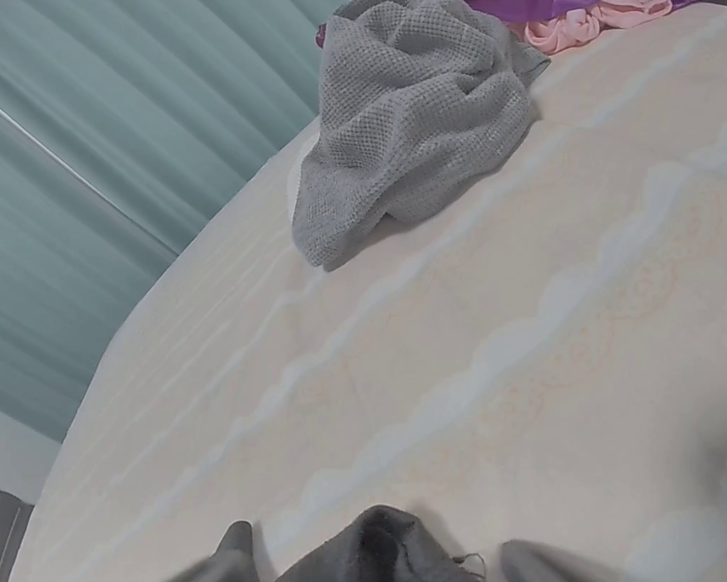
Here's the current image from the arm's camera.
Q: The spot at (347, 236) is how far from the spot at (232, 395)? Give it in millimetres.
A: Roughly 125 mm
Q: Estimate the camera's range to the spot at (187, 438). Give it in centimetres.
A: Roughly 23 cm
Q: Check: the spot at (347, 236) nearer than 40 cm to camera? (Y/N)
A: Y
